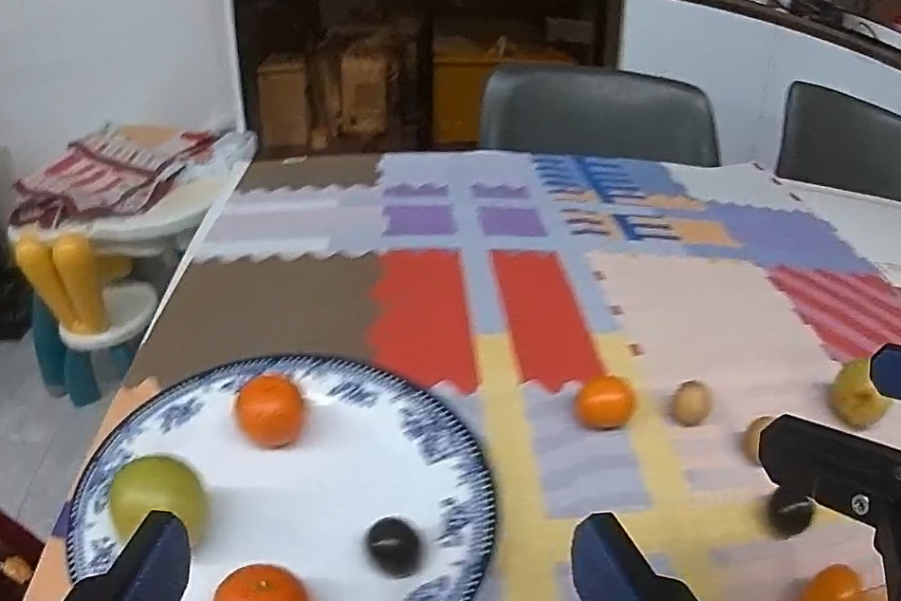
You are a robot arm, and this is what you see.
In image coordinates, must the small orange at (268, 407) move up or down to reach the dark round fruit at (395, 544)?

down

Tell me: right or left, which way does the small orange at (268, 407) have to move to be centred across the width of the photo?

right

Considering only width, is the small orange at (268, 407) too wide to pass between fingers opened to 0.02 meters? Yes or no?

yes

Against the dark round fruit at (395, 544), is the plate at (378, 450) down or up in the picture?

up

